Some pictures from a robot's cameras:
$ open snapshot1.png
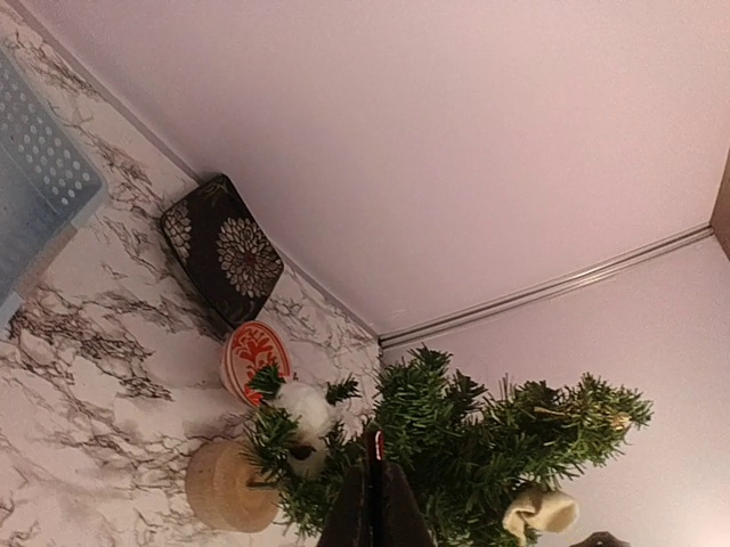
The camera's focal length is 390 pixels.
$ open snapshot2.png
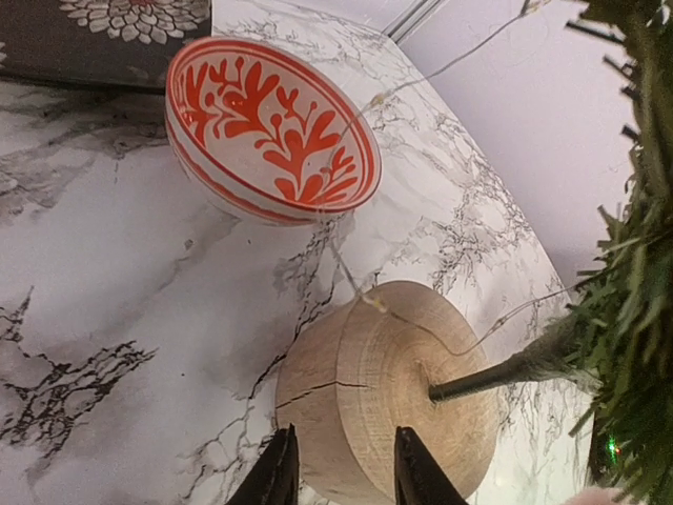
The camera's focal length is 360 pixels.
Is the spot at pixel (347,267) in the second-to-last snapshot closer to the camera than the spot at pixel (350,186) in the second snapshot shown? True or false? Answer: False
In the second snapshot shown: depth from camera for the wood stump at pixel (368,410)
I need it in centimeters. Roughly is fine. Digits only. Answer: 12
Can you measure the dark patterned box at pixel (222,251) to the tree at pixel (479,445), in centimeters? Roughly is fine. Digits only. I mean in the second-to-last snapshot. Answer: 44
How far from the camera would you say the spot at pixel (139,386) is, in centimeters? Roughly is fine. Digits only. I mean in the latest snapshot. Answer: 12
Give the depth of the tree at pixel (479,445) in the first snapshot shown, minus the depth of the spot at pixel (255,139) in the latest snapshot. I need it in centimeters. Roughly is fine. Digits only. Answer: 6
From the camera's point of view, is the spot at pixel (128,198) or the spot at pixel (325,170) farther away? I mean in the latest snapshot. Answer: spot at pixel (325,170)
